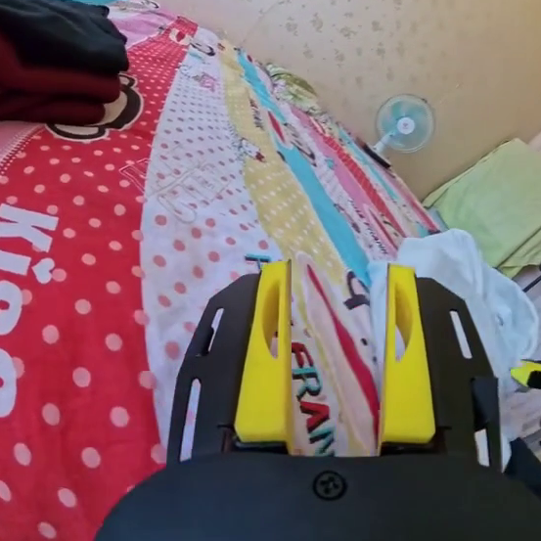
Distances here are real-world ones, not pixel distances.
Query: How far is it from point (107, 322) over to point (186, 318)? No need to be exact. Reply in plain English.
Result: Taking depth into account, point (107, 322) and point (186, 318) are 50 mm apart.
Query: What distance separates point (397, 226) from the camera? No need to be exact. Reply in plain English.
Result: Along the camera's viewing axis, point (397, 226) is 806 mm out.
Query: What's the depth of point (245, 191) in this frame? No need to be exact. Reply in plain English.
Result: Relative to the camera, point (245, 191) sits at a depth of 347 mm.
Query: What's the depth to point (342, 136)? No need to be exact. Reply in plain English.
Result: The camera's distance to point (342, 136) comes out to 1399 mm.
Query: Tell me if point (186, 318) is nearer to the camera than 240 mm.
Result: Yes.
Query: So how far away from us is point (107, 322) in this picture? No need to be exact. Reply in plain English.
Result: The image puts point (107, 322) at a depth of 139 mm.
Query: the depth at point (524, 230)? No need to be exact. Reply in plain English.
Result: Point (524, 230) appears at a camera distance of 1710 mm.
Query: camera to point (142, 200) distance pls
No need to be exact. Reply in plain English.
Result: The depth of point (142, 200) is 221 mm.
